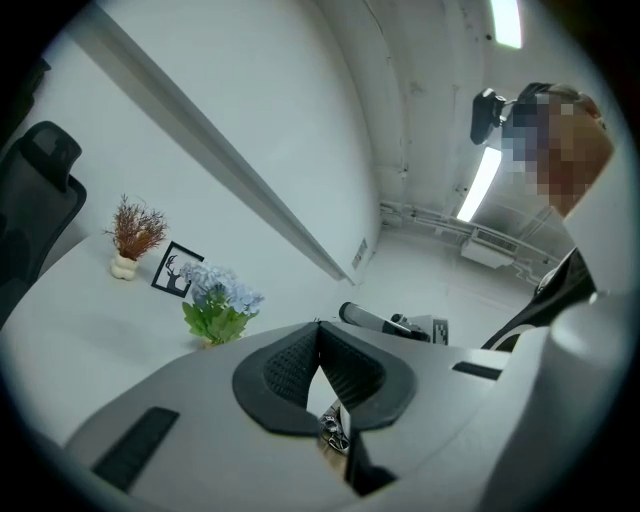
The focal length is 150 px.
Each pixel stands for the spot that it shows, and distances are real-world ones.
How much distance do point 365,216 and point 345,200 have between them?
0.79 m

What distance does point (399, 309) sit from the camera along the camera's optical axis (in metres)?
2.54

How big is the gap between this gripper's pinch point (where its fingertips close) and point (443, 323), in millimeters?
214

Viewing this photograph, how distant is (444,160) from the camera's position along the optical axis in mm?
1511

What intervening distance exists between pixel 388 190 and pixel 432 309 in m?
2.33

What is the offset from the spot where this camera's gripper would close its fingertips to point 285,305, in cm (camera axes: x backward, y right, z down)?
(-155.2, -38.2, 56.1)

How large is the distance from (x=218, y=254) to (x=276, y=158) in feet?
2.42

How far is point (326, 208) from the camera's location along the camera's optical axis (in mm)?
1442

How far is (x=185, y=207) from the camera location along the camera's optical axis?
66.1 cm

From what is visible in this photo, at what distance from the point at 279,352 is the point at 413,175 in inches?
108.80

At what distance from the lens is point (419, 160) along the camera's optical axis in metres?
1.73

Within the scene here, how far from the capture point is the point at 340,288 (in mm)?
2691

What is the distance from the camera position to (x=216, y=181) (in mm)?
753

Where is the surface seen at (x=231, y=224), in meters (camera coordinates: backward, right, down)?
(-0.923, -0.580, -0.187)

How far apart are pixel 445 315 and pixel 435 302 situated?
12.13 inches

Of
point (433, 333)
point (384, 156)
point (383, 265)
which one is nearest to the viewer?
point (433, 333)

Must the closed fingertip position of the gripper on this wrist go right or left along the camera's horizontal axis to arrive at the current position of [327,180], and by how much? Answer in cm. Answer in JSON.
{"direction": "right", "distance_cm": 8.0}

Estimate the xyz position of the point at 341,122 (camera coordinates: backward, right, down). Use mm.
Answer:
(-1194, 230, -1272)

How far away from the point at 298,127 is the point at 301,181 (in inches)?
15.65

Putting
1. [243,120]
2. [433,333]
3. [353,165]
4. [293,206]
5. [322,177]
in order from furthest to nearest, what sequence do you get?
[353,165], [322,177], [293,206], [243,120], [433,333]

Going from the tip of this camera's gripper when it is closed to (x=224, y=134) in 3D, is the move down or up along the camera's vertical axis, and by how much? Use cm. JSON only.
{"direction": "up", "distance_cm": 64.4}

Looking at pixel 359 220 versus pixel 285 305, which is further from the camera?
pixel 359 220

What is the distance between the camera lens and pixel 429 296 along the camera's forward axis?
2.43 meters

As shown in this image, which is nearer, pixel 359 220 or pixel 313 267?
pixel 313 267

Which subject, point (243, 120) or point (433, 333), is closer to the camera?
point (433, 333)

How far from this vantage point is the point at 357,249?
2.47 metres

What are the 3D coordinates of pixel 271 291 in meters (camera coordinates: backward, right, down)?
(-1.417, -0.456, 0.385)
